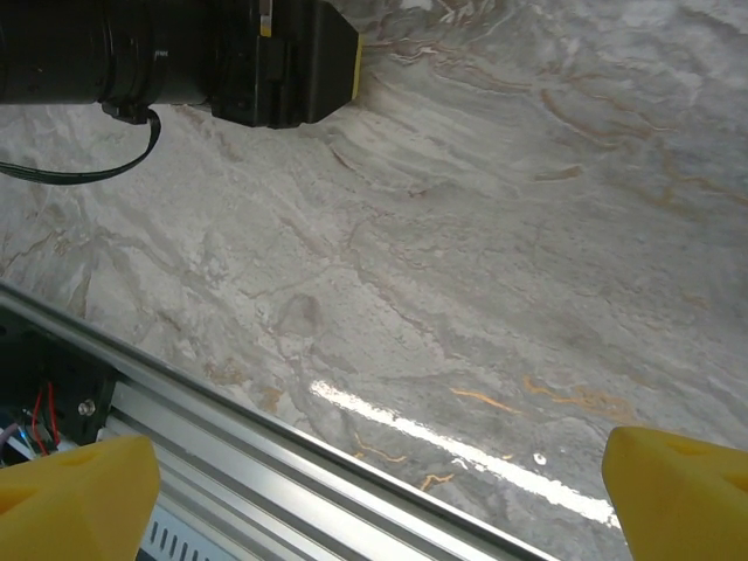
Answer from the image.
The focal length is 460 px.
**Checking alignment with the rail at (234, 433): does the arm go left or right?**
left

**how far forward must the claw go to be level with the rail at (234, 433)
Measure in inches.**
7.1 in

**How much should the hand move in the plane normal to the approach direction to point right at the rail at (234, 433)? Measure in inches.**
left: 4.0 in and down: 6.5 in

